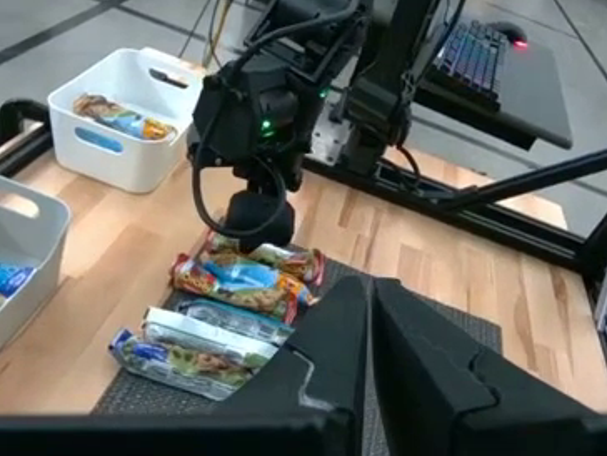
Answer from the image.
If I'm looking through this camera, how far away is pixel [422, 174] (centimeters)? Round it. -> Pixel [422, 174] has a depth from the camera of 81 cm.
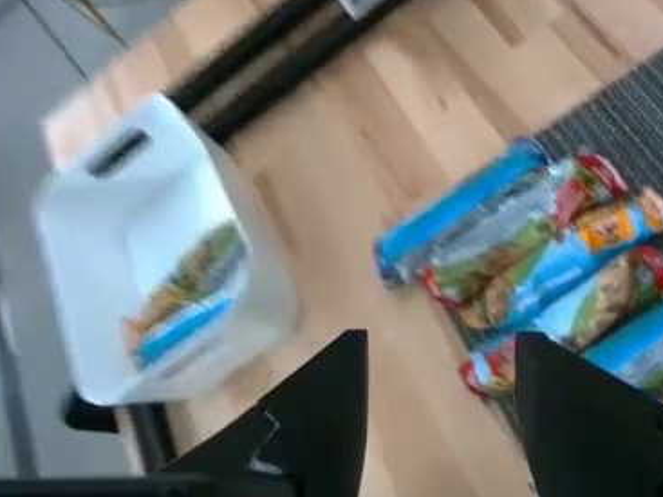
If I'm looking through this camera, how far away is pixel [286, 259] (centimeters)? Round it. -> Pixel [286, 259] has a depth from the camera of 44 cm.
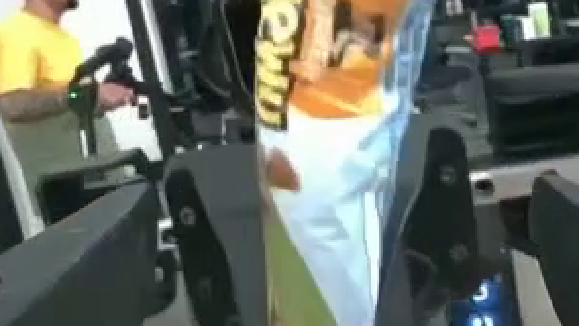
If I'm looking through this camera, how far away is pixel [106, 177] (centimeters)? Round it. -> Pixel [106, 177] has a depth from the camera of 21 cm.
